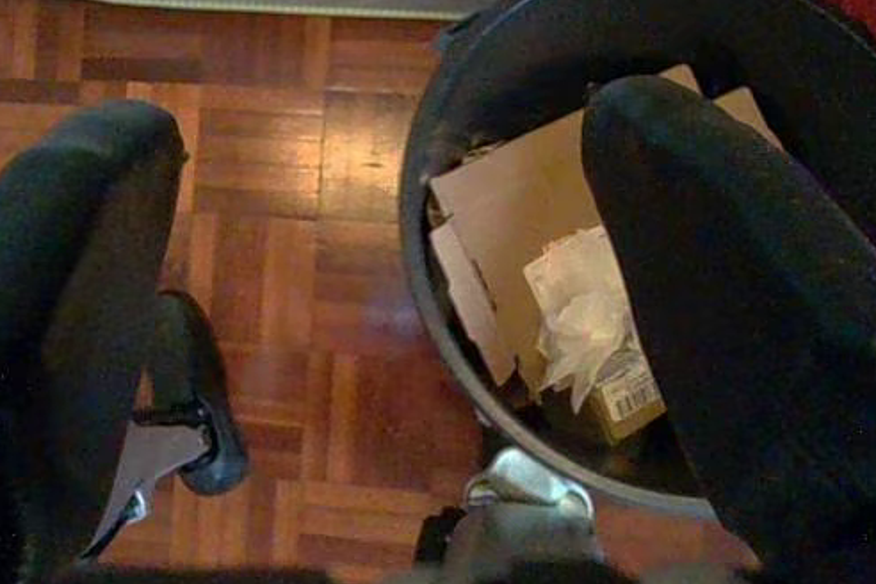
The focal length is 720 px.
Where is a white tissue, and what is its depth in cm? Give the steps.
Pixel: (574, 278)
Endpoints: (559, 240), (595, 383)
Apparent span = sqrt((595 - 559)^2 + (383 - 240)^2) = 147 px
Physical span: about 9.8 cm
Distance = focal length * physical span / apparent span = 720 * 9.8 / 147 = 48.0 cm
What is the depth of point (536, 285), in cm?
48.5
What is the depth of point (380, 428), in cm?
66.1
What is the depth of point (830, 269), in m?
0.06
